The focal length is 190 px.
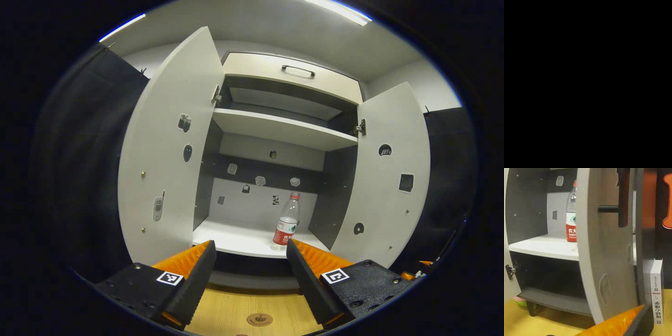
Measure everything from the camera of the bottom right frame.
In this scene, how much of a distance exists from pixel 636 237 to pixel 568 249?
25.7cm

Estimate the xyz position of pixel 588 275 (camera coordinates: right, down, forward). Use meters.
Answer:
(-0.001, 0.031, 0.217)

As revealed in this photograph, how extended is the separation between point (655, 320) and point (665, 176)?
74.0cm

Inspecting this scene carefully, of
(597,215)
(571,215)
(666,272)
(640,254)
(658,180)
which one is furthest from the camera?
(666,272)

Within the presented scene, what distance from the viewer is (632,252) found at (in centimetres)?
45.5

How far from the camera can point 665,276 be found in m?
0.90

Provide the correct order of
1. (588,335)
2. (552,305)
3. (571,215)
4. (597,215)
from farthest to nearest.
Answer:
1. (552,305)
2. (571,215)
3. (597,215)
4. (588,335)

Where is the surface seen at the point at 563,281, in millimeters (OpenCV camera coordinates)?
(-128, 154, 850)

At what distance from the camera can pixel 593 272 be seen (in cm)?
21.9

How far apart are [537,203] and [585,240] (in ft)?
2.32

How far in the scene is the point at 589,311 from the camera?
603 millimetres

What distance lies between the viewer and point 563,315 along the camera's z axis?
0.80m

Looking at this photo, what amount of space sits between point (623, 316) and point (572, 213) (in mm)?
414

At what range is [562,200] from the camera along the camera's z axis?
33.26 inches

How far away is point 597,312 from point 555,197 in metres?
0.74

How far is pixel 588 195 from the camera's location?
7.49 inches

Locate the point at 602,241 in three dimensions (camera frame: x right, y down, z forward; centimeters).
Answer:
(2.0, -1.6, 24.6)

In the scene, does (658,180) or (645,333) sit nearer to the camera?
(645,333)

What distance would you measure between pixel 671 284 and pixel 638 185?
711 millimetres

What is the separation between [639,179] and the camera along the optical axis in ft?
1.27

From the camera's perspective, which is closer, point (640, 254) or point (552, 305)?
point (640, 254)

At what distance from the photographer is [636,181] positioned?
0.39 metres

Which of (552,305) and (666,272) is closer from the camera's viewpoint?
(552,305)
